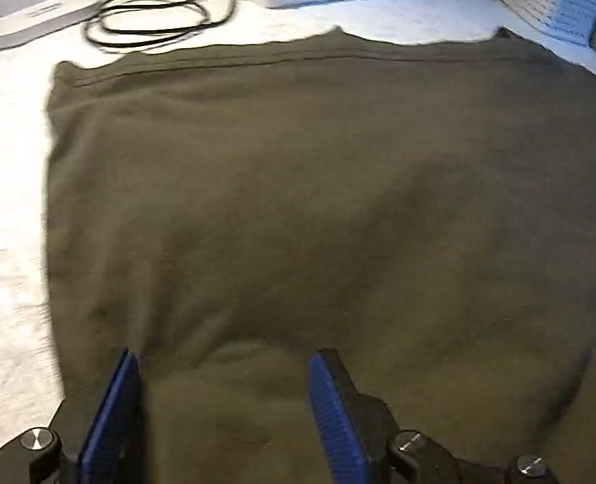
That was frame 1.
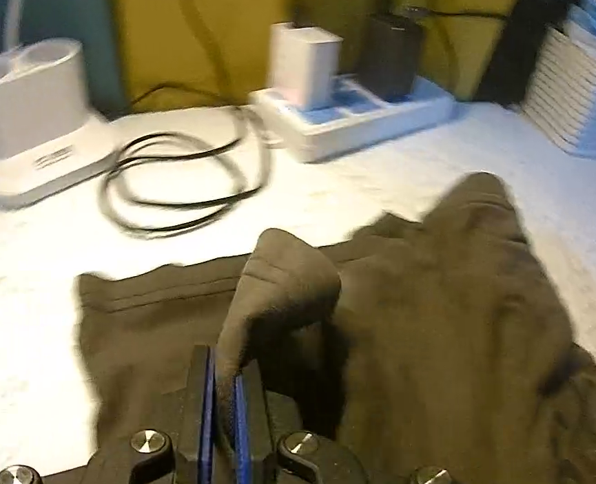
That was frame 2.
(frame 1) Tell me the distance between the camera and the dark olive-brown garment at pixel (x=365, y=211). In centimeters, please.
15.8 centimetres

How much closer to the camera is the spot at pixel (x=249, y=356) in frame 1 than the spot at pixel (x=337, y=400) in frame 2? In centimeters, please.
4.2 centimetres

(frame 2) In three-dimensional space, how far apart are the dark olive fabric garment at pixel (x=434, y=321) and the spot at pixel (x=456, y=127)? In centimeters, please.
25.9 centimetres

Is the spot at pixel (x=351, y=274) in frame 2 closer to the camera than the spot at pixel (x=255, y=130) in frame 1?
No

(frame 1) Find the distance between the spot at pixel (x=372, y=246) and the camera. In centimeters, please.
15.1 centimetres

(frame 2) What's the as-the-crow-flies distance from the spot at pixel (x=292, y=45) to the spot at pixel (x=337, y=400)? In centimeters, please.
23.5 centimetres

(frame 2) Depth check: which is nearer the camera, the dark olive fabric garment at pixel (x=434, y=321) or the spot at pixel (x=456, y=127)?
The dark olive fabric garment at pixel (x=434, y=321)

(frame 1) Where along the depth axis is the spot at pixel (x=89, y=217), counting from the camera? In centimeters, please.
13.9 centimetres

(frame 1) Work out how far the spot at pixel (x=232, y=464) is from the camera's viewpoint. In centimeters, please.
9.8 centimetres

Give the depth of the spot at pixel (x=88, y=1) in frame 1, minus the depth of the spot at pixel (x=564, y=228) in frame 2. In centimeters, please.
-4.1 centimetres

